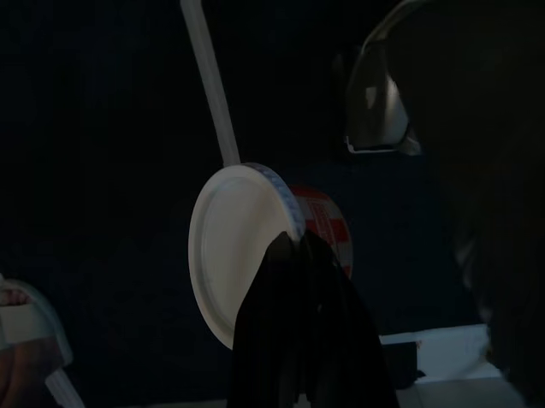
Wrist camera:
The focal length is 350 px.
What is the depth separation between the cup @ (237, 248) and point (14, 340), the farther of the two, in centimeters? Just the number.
46.7
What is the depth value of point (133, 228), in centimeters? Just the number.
56.1
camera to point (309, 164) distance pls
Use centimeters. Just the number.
48.9
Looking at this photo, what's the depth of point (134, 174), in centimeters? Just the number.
52.6
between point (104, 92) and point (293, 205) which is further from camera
point (104, 92)
